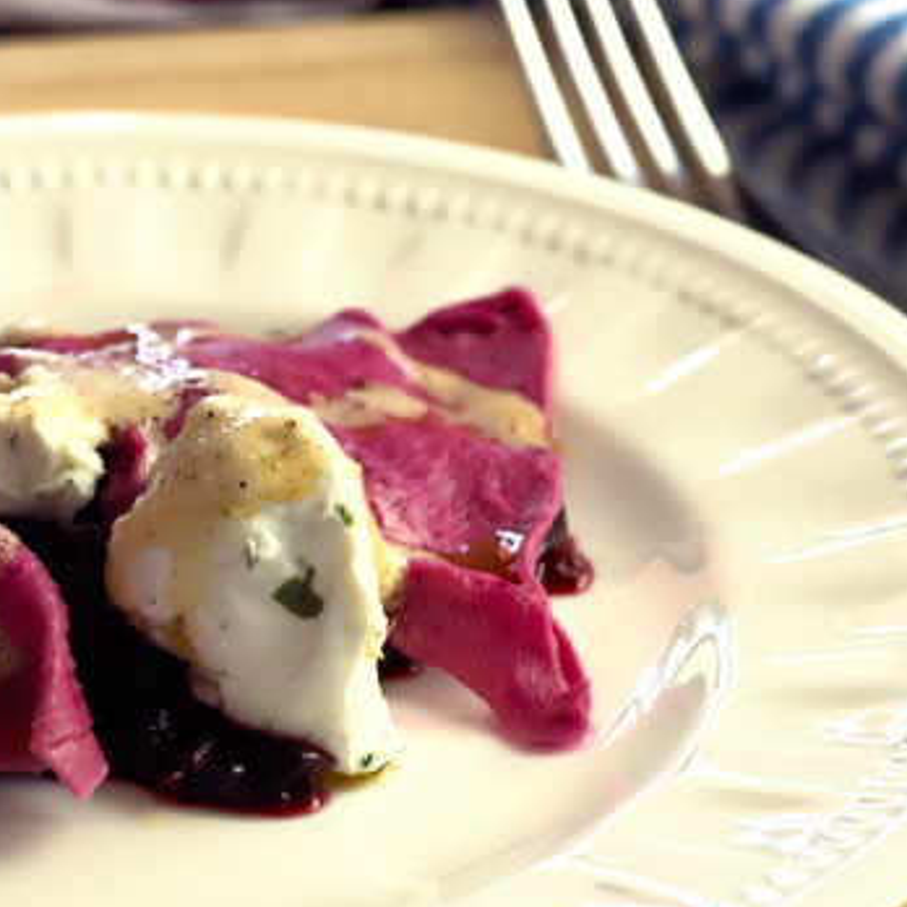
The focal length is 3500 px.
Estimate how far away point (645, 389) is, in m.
0.475
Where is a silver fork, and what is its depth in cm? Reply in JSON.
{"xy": [616, 82], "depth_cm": 57.0}
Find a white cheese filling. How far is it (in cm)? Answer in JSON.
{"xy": [264, 577], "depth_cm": 38.8}
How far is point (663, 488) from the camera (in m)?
0.456
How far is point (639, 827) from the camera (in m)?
0.387
